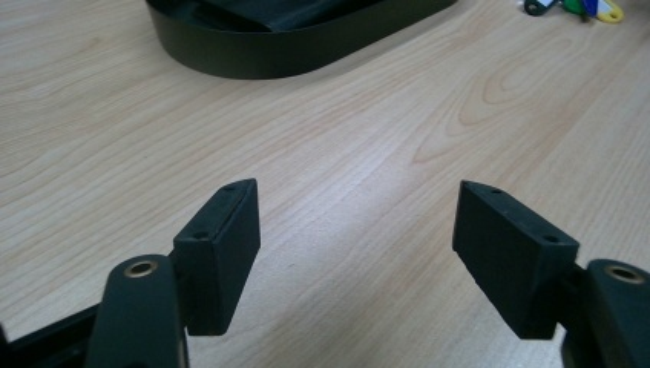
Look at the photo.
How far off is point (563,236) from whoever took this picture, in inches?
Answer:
about 2.7 inches
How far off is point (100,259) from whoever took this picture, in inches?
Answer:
about 5.2 inches
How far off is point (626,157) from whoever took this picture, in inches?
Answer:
about 7.3 inches
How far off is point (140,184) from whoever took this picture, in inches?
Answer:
about 6.1 inches
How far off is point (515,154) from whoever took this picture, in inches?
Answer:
about 7.2 inches
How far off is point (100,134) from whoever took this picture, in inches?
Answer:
about 6.9 inches
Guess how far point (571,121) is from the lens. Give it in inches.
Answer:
about 7.9 inches
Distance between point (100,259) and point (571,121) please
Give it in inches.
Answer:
about 10.2 inches
